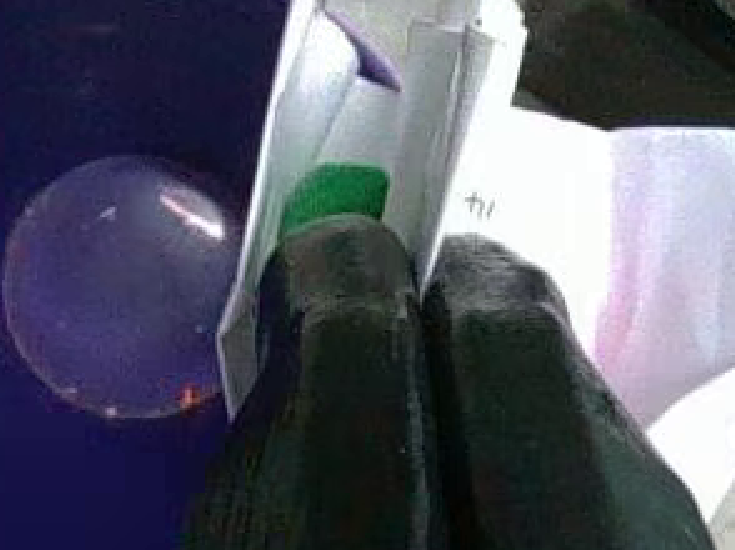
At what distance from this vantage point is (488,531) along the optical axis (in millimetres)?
62

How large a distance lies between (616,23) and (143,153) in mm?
296

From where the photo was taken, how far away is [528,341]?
0.076m

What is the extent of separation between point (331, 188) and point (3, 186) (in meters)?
0.487

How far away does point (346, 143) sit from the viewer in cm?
13.0

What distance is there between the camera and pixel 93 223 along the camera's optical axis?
63.2 cm

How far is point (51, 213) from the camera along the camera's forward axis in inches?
24.60

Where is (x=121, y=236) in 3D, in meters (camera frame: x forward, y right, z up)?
(0.636, -0.156, 0.024)

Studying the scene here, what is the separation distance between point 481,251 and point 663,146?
1.11 inches

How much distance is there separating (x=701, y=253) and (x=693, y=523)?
0.054 metres

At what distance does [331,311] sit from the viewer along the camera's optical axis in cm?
7.6

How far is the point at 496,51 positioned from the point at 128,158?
0.554 m

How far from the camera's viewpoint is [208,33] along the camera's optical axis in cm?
40.3

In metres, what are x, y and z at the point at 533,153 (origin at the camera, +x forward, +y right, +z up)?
(0.116, 0.019, 0.014)

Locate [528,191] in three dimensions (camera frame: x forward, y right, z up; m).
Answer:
(0.116, 0.018, 0.010)

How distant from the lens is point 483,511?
6.2 centimetres

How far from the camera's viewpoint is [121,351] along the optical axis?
0.641m
